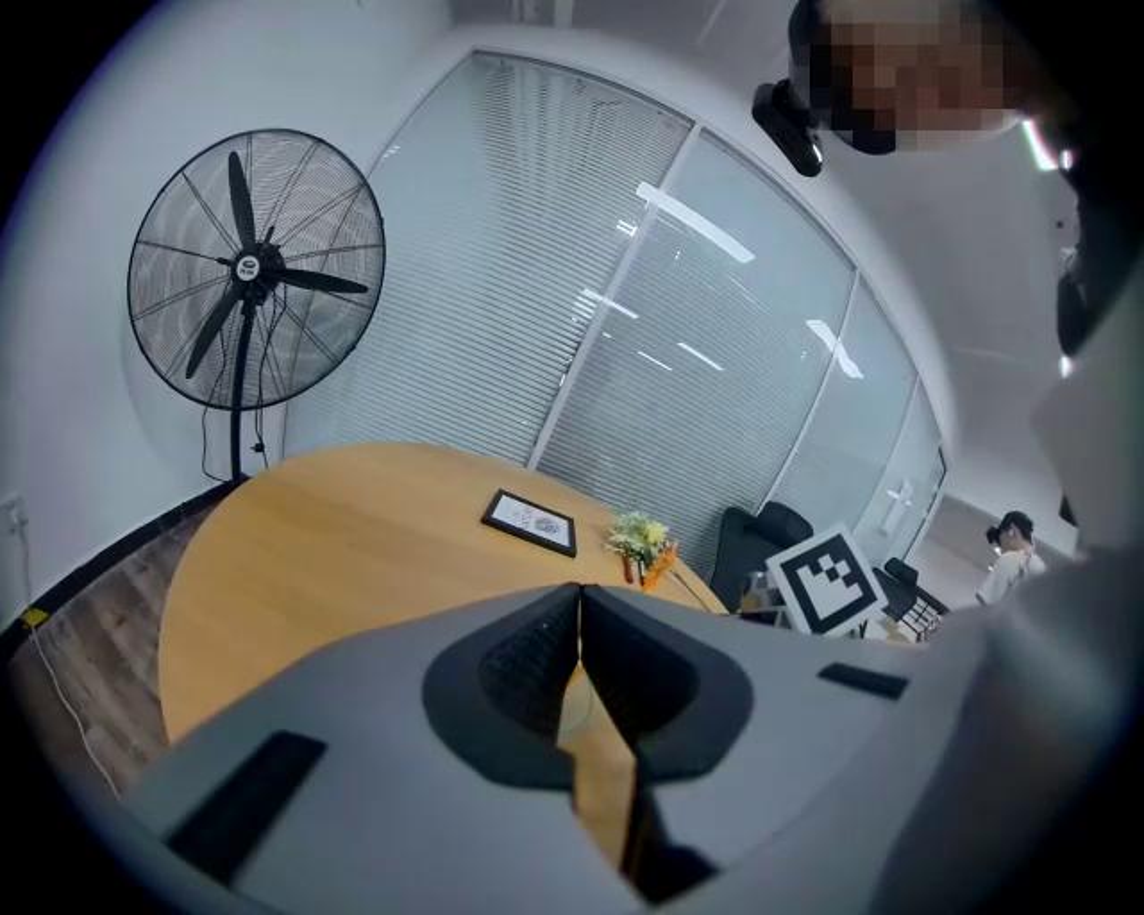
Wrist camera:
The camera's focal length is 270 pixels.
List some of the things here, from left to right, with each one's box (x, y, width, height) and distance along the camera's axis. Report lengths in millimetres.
flower bouquet: [606, 511, 71, 79], 625 mm
black office chair: [710, 502, 103, 111], 1051 mm

